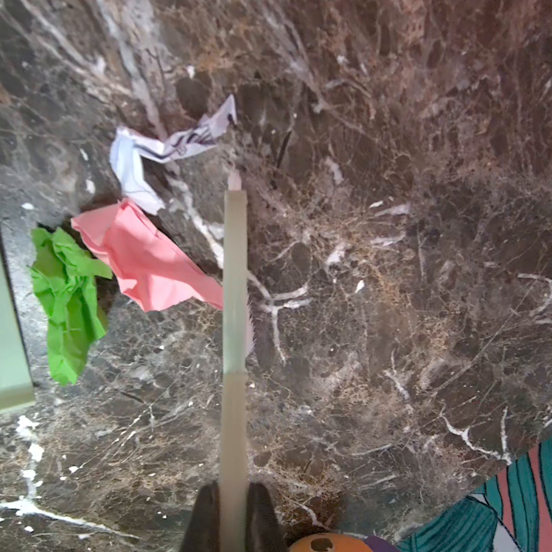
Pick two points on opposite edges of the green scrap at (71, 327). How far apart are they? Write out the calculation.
True span ≈ 7.2 cm
Endpoints: (71, 237), (71, 383)
Span in pixels = 383 − 237 = 146 px
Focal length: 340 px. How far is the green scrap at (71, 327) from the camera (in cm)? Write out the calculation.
Depth = focal length × true span ÷ span in pixels = 340 × 7.2 ÷ 146 = 16.8 cm
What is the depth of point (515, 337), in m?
0.292
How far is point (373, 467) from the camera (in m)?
0.333
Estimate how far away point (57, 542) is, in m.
0.270
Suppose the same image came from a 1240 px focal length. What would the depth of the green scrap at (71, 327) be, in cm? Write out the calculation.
Depth = focal length × true span ÷ span in pixels = 1240 × 7.2 ÷ 146 = 61.2 cm
